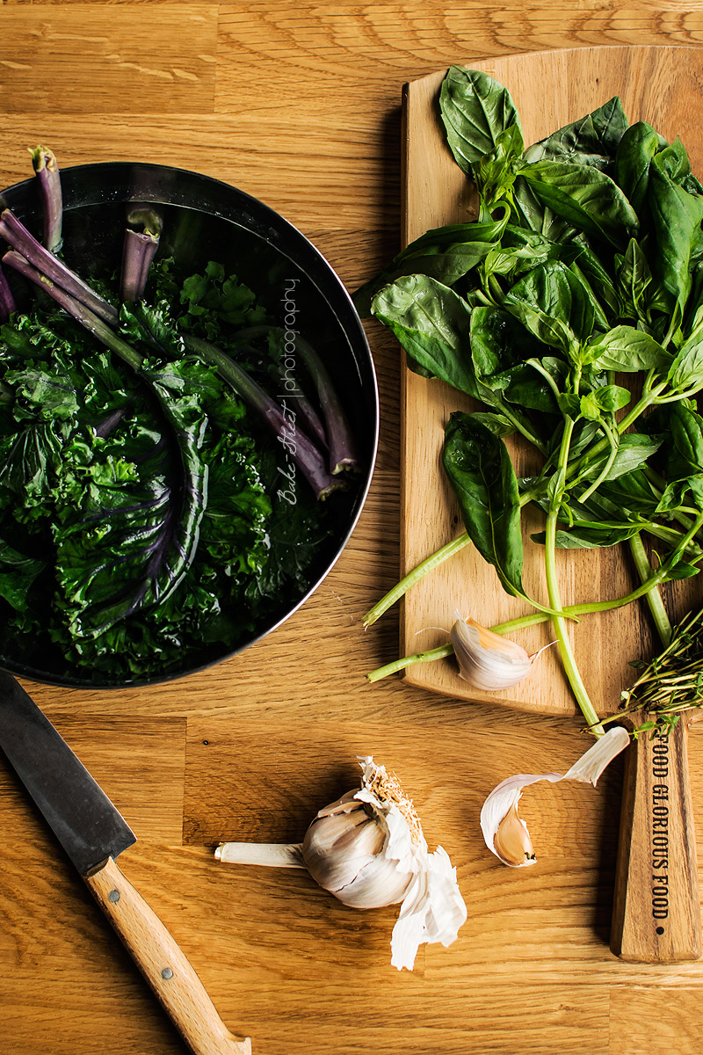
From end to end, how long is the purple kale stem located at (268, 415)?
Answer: about 9 centimeters
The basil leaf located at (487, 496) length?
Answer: about 8 centimeters
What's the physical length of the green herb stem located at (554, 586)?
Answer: about 16 centimeters
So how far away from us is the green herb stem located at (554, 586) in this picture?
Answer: about 37 centimeters
